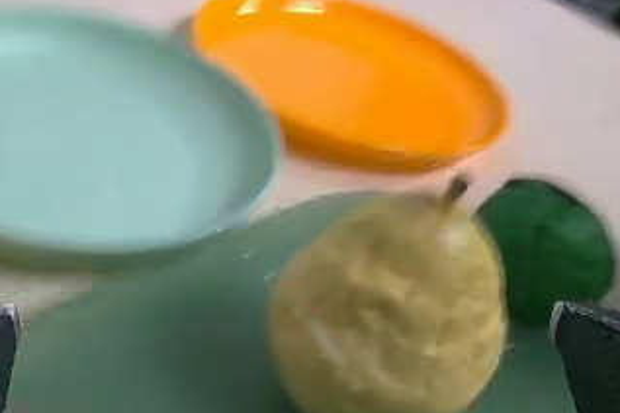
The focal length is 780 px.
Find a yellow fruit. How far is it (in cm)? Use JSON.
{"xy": [388, 318], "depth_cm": 21.6}
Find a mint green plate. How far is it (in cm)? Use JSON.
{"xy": [45, 132], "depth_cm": 35.7}
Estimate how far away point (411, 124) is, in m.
0.452
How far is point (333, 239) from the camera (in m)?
0.230
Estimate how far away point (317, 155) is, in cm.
39.9
